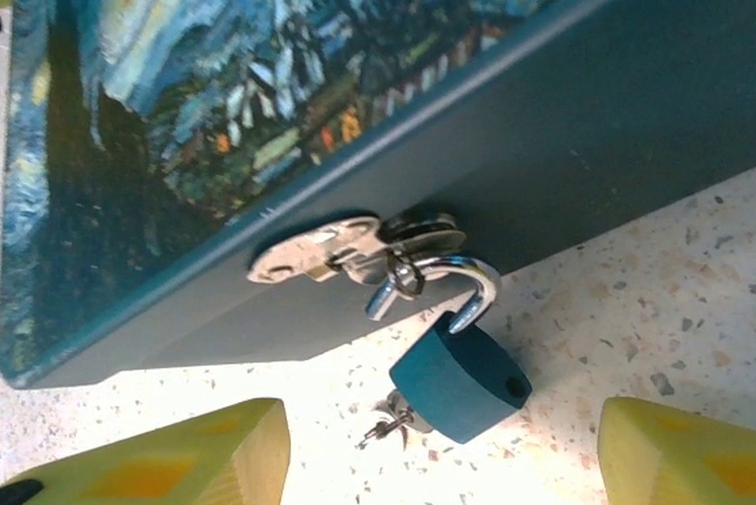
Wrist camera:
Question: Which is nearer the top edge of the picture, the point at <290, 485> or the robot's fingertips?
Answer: the robot's fingertips

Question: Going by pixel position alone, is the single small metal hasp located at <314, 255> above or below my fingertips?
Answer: above

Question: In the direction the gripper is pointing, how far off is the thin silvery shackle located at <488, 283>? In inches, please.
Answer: around 0.4 inches

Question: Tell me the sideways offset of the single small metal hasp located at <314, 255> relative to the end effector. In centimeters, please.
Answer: left 1.8 centimeters

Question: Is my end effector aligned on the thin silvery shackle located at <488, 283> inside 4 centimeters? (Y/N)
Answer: Y

